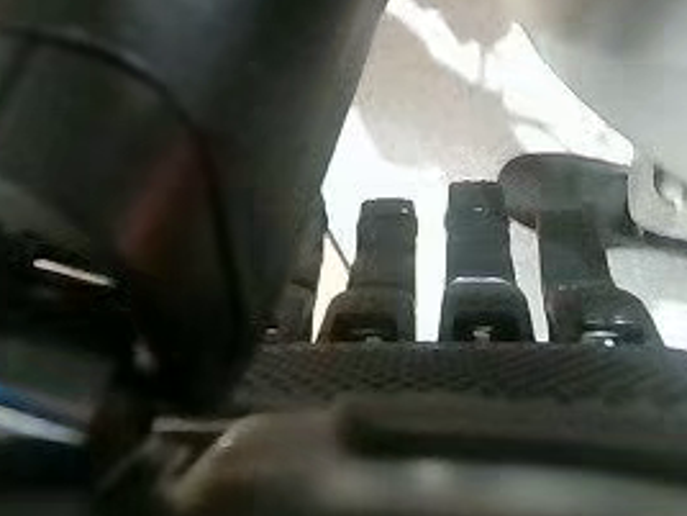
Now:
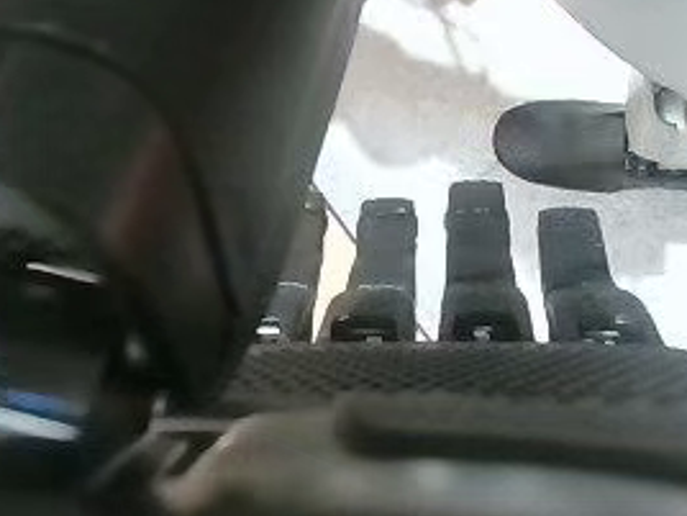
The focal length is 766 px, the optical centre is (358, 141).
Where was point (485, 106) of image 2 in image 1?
[491, 145]
